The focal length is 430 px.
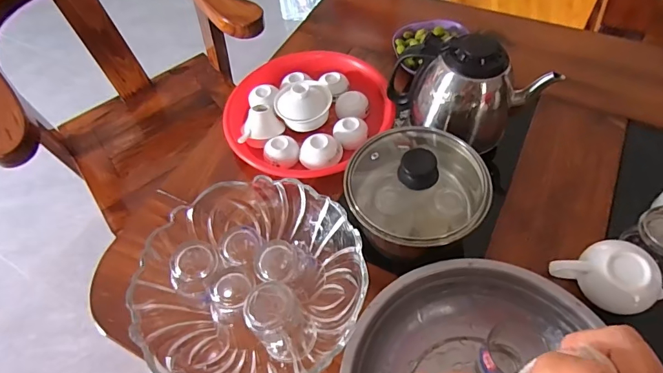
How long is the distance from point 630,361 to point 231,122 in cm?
56.1

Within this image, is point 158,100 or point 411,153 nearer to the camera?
point 411,153

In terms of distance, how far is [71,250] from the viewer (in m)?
1.485

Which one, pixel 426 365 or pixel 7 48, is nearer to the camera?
pixel 426 365

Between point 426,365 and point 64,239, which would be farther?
point 64,239

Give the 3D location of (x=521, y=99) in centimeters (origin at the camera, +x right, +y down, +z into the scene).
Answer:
(24.1, -11.0, 53.9)

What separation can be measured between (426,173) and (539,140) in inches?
9.61

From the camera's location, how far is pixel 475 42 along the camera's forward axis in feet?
1.669

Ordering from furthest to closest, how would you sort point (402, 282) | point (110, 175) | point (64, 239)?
1. point (64, 239)
2. point (110, 175)
3. point (402, 282)

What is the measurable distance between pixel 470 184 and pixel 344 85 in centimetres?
26.8

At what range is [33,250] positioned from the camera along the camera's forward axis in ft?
4.774

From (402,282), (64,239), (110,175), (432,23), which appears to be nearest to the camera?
(402,282)

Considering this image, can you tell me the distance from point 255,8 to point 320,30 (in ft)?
0.891

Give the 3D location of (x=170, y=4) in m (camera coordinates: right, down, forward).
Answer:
(-0.821, -0.930, 2.179)

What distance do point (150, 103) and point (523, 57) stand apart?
986mm

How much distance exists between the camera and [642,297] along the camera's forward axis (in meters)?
0.452

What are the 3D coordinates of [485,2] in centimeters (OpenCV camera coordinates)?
(58.5, -70.0, 161.7)

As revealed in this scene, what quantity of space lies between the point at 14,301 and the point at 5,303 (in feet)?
0.077

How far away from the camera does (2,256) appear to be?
1.433m

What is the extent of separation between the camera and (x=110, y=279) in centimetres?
54.9

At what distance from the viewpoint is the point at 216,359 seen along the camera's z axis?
43.8 centimetres

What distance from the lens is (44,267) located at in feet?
4.712

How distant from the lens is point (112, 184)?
1.067 metres
